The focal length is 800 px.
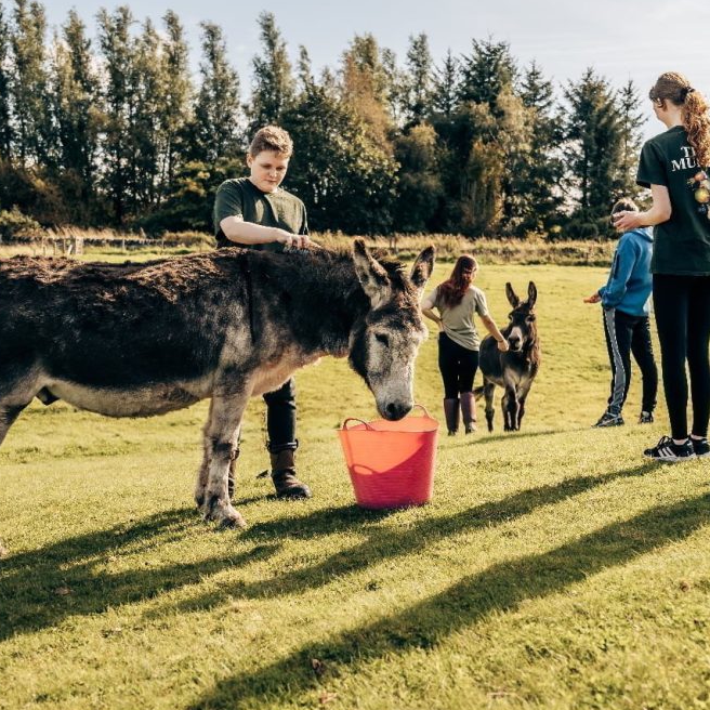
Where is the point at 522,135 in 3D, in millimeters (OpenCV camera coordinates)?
(14472, -18984, 67154)

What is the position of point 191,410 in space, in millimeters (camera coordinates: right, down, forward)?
(-3588, 1193, 18171)

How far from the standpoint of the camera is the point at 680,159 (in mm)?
6374

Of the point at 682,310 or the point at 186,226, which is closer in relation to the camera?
the point at 682,310

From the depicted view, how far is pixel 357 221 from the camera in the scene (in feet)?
199

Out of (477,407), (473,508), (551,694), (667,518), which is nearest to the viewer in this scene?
(551,694)

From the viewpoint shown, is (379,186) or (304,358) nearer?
(304,358)

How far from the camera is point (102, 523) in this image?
23.6 feet

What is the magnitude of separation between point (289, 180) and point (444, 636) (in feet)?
194

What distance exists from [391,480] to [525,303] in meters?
7.83

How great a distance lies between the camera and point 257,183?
7195mm

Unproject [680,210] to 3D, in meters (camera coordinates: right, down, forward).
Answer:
(2.68, -1.19, 6.33)

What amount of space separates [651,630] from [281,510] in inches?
149

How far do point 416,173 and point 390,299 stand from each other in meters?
59.5

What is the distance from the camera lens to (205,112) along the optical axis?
66315 mm

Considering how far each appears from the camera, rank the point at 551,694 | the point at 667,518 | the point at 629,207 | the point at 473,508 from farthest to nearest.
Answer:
the point at 629,207 > the point at 473,508 > the point at 667,518 > the point at 551,694

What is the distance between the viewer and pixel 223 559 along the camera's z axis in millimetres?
5688

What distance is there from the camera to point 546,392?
19.0m

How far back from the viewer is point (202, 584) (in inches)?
205

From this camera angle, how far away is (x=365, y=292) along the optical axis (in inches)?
255

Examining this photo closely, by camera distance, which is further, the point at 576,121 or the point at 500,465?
the point at 576,121

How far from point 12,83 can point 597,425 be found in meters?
66.7

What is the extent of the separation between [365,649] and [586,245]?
1557 inches
